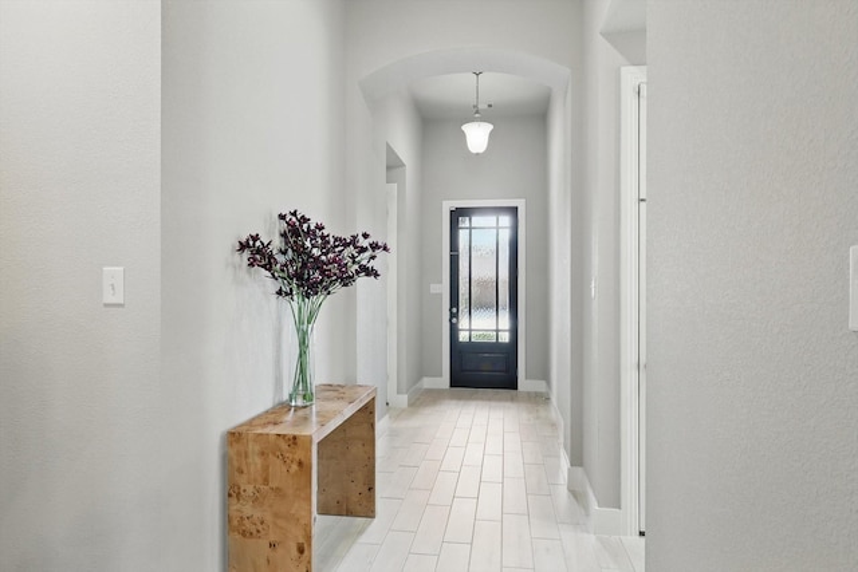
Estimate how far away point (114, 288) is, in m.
1.764
